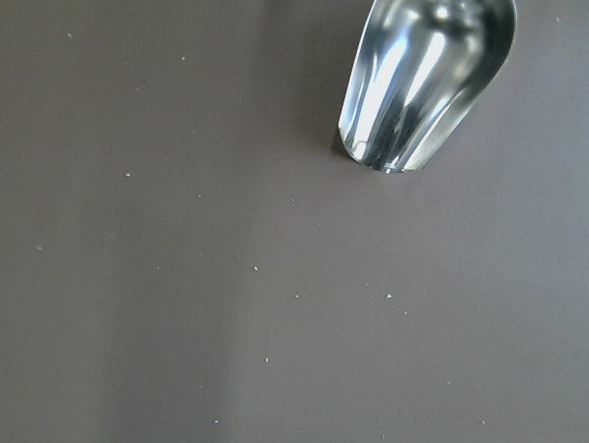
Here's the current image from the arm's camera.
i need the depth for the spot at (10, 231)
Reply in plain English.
Approximately 0.332 m.

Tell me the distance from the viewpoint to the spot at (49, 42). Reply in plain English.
Around 0.330 m.

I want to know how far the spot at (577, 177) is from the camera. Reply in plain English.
The depth is 0.338 m.

